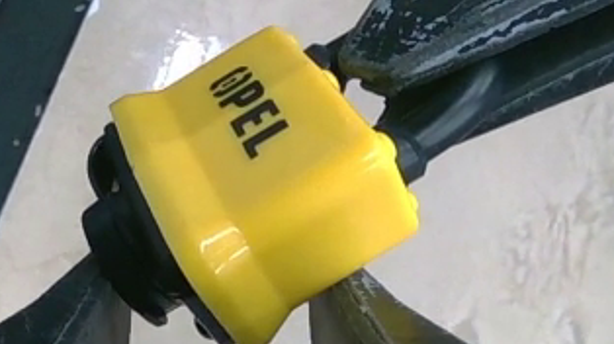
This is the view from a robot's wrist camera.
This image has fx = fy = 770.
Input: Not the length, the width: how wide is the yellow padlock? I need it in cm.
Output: Around 3.3cm, I'd say.
